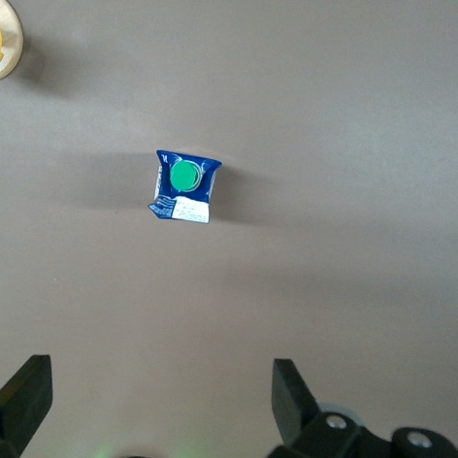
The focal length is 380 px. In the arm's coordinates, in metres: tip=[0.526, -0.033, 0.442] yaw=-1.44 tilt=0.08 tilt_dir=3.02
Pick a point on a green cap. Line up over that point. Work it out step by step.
Green cap: pixel (186, 174)
Spot straight below the gripper: (185, 229)
Error right in the image ≈ 0.008 m
Error up in the image ≈ 0.089 m
Image right, in the arm's axes = (cos(yaw), sin(yaw)) = (cos(-1.44), sin(-1.44)) = (0.130, -0.991)
Image up, in the arm's axes = (-sin(yaw), cos(yaw)) = (0.991, 0.130)
Move = error right * image right + error up * image up = 0.008 * (0.130, -0.991) + 0.089 * (0.991, 0.130) = (0.089, 0.004) m
Goal = tip + move = (0.526, -0.033) + (0.089, 0.004) = (0.615, -0.029) m
Distance to move = sqrt(0.089^2 + 0.004^2) = 0.089 m
Lined up already (within 0.02 m)? 0.089 >= 0.02, so no
